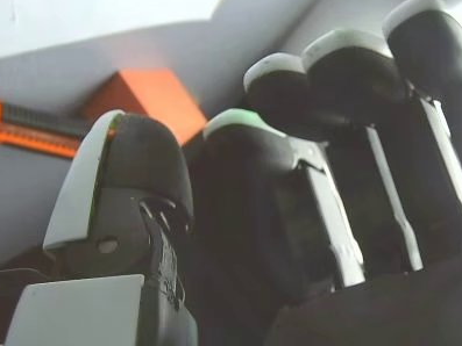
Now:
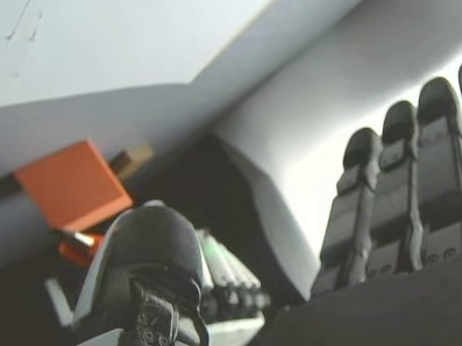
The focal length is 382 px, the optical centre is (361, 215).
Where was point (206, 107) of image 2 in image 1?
[244, 48]
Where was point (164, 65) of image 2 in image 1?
out of view
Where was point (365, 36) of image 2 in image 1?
out of view
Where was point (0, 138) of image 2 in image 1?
[34, 87]
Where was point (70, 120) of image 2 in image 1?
[98, 66]
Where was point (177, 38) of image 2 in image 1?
out of view
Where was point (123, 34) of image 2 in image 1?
out of view
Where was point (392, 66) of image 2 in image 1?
out of view
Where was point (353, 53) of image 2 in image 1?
out of view
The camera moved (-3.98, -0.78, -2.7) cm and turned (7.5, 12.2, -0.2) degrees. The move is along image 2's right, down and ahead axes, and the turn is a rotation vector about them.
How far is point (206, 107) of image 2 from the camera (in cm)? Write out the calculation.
Match in image 1: (244, 48)
Lens distortion: small
With the camera's turn undone = (244, 48) rotated by (-7.5, -12.2, 0.2) degrees = (156, 92)
Parallax in x = 156 − 206 = -50 px
Pixels from centre = 156 − 361 = -205 px
Depth = (focal length × move right − pixels from centre × move ahead) / parallax = (382 × (-3.98) − (-205) × (-2.7)) / (-50) = (-1520.36 − 553.5) / (-50) = -2073.86 / (-50) = 41.5 cm
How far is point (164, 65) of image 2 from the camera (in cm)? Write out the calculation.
Match in image 1: out of view, so can't triangulate
Depth ≈ 26.2 cm
